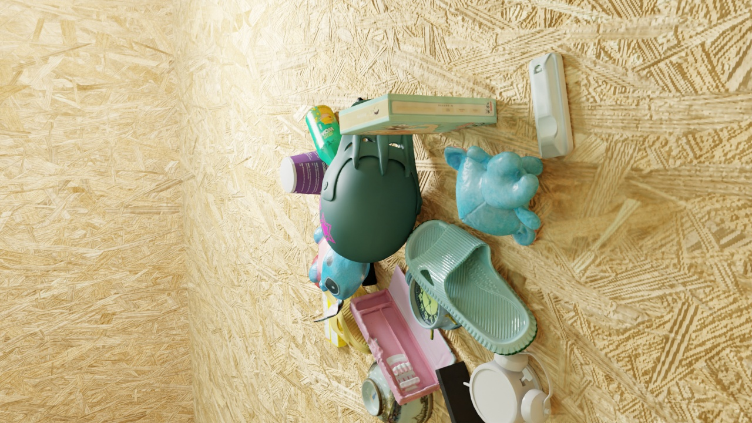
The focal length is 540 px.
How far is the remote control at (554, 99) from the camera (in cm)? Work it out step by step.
Opposite edges: (544, 54), (556, 156)
True span across the line of sight ≈ 13.4 cm
Span in pixels = sqrt((556 - 544)^2 + (156 - 54)^2) = 103 px
Depth = focal length * true span / span in pixels = 540 * 13.4 / 103 = 70.3 cm
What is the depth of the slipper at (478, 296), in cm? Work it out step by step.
Opposite edges: (416, 228), (533, 340)
True span across the line of sight ≈ 24.9 cm
Span in pixels = sqrt((533 - 416)^2 + (340 - 228)^2) = 162 px
Depth = focal length * true span / span in pixels = 540 * 24.9 / 162 = 83.0 cm
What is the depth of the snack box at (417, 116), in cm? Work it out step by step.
Opposite edges: (338, 113), (496, 113)
True span across the line of sight ≈ 23.9 cm
Span in pixels = 496 - 338 = 158 px
Depth = focal length * true span / span in pixels = 540 * 23.9 / 158 = 81.7 cm
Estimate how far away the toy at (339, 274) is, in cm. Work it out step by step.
Opposite edges: (321, 227), (321, 321)
True span across the line of sight ≈ 19.8 cm
Span in pixels = 321 - 227 = 94 px
Depth = focal length * true span / span in pixels = 540 * 19.8 / 94 = 113.7 cm
